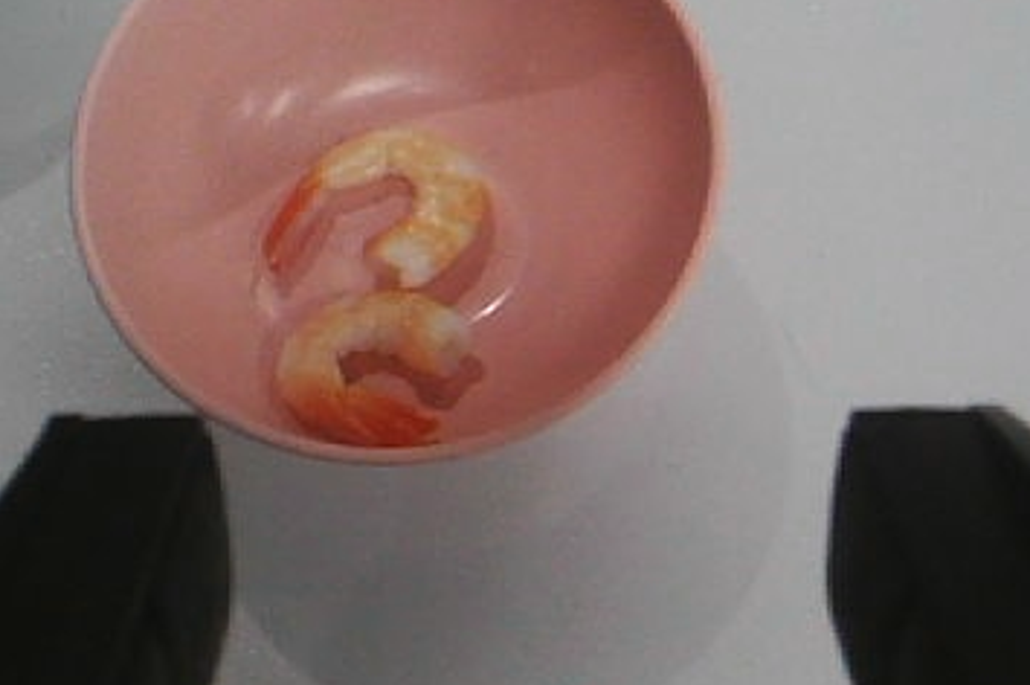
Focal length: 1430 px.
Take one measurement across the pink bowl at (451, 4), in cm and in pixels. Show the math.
Physical size ≈ 13.3 cm
Edges: (73, 163), (718, 163)
Size in the image = 718 - 73 = 645 px
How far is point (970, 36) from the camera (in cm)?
37.4
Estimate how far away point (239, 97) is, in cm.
33.7
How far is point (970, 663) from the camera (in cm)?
8.7
